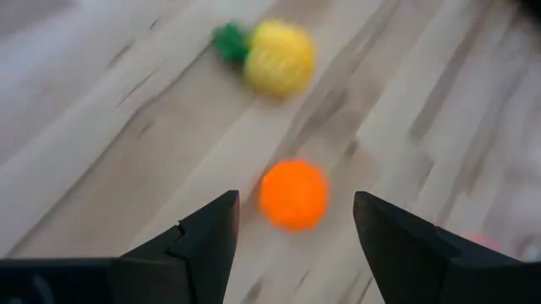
forward distance from the jaw tips along the tool axis to the orange fruit seen at (293,194):
6.8 centimeters
